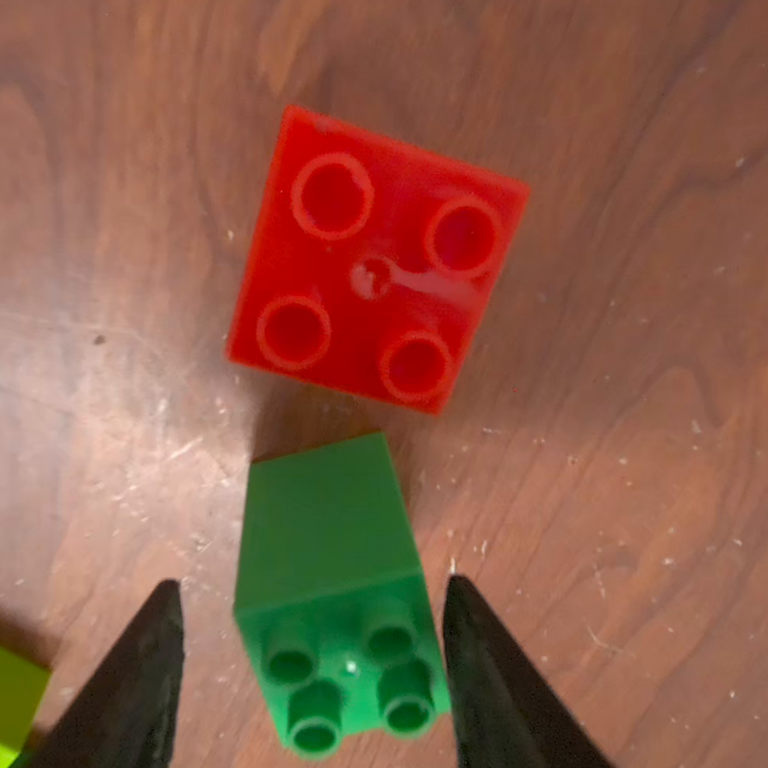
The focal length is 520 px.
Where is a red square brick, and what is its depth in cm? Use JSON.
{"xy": [375, 260], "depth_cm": 6.8}
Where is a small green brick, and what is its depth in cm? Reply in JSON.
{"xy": [324, 517], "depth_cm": 9.7}
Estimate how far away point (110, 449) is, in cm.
11.5
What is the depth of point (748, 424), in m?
0.13
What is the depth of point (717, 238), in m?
0.11
